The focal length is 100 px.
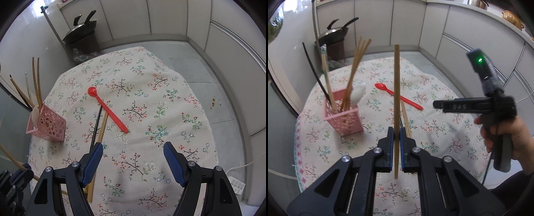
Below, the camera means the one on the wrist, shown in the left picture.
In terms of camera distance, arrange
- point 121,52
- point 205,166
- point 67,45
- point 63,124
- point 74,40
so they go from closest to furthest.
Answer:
point 205,166 → point 63,124 → point 121,52 → point 74,40 → point 67,45

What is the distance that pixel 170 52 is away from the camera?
2.414 ft

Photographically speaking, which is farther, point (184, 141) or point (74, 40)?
point (74, 40)

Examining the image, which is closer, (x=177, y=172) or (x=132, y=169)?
(x=177, y=172)

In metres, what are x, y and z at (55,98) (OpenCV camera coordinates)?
(-0.315, -0.075, 0.318)

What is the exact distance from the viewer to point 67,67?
70.6cm

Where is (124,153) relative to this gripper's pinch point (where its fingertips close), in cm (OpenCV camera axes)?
(-2.0, 3.7, 6.9)

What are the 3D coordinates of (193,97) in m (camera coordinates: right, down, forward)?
(0.153, -0.050, 0.226)

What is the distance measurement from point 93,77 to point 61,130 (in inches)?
7.91

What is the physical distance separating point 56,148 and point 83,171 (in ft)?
0.83

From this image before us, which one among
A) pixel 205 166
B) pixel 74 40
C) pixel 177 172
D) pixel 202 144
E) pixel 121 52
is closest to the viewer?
pixel 177 172

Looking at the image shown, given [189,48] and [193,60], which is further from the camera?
[189,48]

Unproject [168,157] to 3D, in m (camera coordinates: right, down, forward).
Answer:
(0.038, 0.045, 0.100)

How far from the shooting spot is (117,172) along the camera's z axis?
18.3 centimetres

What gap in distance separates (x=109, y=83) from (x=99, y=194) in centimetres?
28.4

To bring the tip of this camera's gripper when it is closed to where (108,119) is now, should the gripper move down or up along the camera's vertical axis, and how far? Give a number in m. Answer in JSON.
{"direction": "up", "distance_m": 0.029}

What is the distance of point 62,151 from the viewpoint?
8.73 inches

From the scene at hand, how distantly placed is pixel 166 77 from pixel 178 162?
0.803 feet

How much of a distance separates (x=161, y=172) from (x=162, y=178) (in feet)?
0.04

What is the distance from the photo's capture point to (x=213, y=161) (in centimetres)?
15.2

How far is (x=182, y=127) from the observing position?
0.20m

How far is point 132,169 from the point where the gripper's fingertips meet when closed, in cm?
8.4

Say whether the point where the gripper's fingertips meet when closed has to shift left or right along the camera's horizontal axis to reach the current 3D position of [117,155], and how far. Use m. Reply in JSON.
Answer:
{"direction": "left", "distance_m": 0.035}

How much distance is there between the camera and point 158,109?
0.749ft

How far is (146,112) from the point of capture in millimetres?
230

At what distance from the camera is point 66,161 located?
8.18 inches

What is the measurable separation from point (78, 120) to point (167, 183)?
26.3 centimetres
